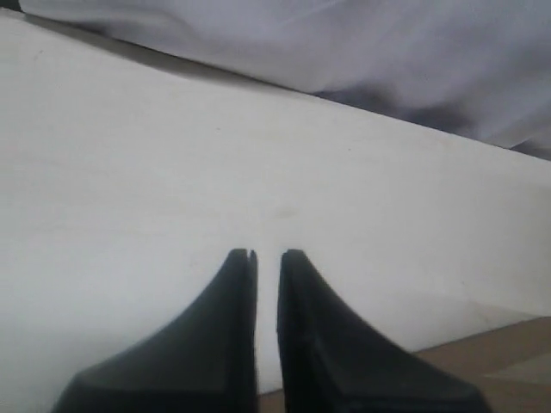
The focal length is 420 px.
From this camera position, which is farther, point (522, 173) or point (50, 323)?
point (522, 173)

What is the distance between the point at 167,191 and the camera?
1.080ft

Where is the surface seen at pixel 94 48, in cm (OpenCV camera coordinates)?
(-14.9, -11.5, 35.5)

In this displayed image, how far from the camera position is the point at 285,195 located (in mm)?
360

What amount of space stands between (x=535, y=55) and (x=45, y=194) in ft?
1.253

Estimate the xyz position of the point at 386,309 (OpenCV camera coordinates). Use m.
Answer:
(0.093, 0.100, 0.350)

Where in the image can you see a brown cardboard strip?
(507,360)

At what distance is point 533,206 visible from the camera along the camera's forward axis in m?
0.438

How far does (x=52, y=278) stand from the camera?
28.3 centimetres

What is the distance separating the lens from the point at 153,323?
291 mm

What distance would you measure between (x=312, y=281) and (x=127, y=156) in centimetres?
26.7

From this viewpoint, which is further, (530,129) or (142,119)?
(530,129)

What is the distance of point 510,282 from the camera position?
39.5 centimetres

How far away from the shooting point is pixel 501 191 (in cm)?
43.4

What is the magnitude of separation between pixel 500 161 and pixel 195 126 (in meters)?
0.321

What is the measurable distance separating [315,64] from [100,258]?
0.225 meters

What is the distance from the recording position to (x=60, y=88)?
33.4 cm

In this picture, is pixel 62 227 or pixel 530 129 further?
pixel 530 129
